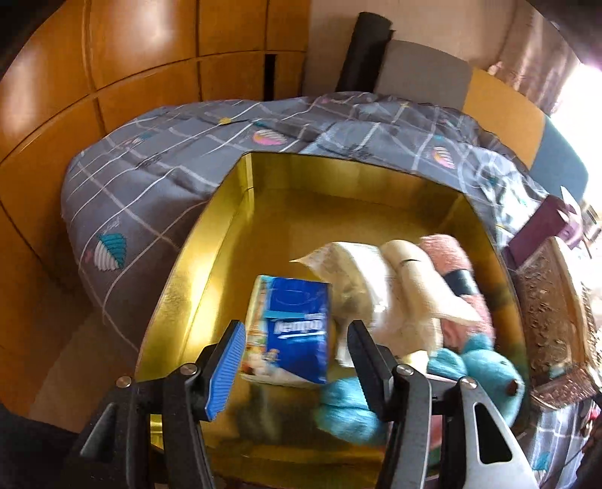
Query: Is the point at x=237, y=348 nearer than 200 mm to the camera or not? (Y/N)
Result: Y.
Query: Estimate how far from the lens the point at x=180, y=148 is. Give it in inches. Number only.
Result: 13.7
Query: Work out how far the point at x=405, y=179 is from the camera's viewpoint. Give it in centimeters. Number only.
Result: 23.3
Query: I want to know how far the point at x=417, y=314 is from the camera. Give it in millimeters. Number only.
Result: 119
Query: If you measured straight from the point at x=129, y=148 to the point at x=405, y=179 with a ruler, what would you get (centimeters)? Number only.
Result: 53.0
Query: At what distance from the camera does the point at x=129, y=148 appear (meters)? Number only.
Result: 0.363
